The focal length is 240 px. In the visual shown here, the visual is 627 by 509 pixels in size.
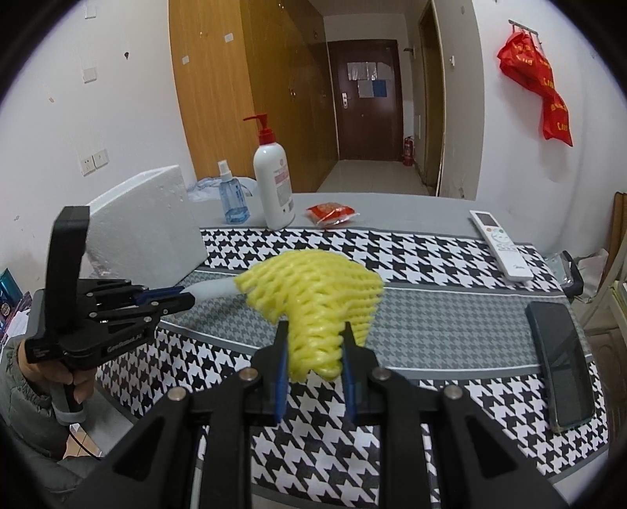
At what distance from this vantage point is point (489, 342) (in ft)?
0.616

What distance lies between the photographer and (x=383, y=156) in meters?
3.403

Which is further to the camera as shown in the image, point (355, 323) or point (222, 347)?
point (222, 347)

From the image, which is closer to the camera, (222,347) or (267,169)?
(222,347)

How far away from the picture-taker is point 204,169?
1.511 meters

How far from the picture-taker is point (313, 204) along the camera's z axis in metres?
0.480

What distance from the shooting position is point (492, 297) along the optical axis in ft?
0.760

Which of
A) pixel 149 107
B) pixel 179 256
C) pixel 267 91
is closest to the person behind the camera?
pixel 179 256

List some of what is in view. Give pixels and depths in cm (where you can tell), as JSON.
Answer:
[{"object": "yellow foam net", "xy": [318, 302]}, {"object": "white bottle", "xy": [273, 184], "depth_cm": 36.1}, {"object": "black-and-white houndstooth cloth", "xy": [392, 251], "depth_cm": 32.7}]

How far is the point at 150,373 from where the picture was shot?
0.662ft

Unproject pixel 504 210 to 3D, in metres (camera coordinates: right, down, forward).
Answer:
(0.424, -0.124, 0.400)

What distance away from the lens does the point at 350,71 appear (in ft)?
8.725

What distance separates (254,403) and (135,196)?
29.4 centimetres

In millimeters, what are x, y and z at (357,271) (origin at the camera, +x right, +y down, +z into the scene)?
(26, 3, 142)

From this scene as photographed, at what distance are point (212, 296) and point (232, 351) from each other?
65mm

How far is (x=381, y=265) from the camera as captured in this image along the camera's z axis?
0.306 metres

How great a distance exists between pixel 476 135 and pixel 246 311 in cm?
139.8

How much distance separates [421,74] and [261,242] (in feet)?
9.569
